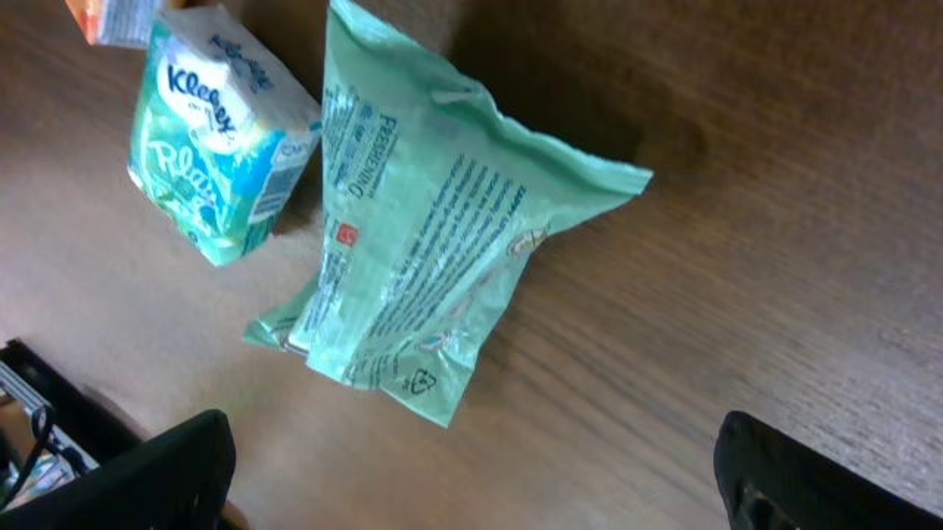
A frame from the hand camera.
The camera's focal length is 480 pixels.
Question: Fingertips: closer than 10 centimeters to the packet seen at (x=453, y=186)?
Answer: Yes.

